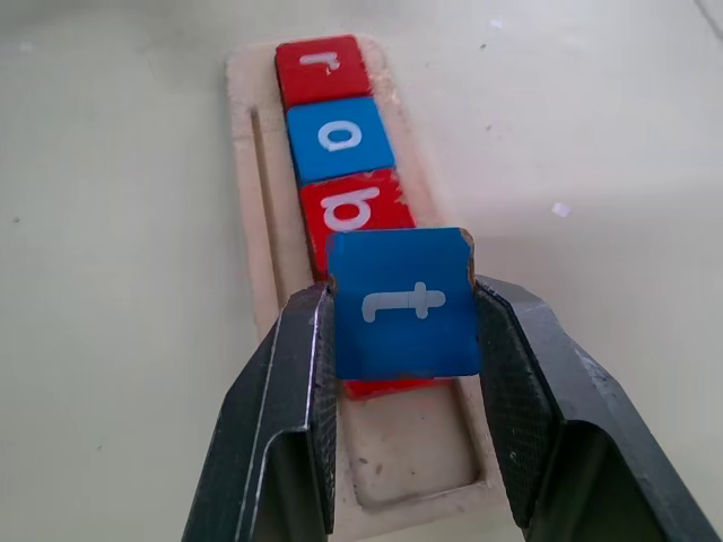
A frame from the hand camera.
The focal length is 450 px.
Operator: What's the distance from my viewpoint to the wooden tray @ [251, 203]? (in inches)
Robot: Depth: 5.6 in.
Operator: The spot at [480, 352] is how far from the wooden tray @ [251, 203]? (in inches)
Robot: About 3.5 in apart.
Operator: how far is the spot at [320, 395] from the spot at [176, 43] in real life
(in inches)
Robot: roughly 6.8 in
Operator: How far is the spot at [445, 255] from me, looking through this camera? (in inches)
Robot: Roughly 3.8 in.
Operator: The spot at [399, 87] further away than the spot at [320, 395]? Yes or no?
Robot: Yes.
Operator: Where along the depth axis is the spot at [488, 368], counting from the camera? (in inches)
Robot: I'd say 3.3 in.
Operator: which one is more distant the spot at [480, 352] or the spot at [176, 43]
Robot: That's the spot at [176, 43].
Operator: what depth is the spot at [539, 363] at
(in inches)
Robot: The camera is 2.6 in from the spot at [539, 363].
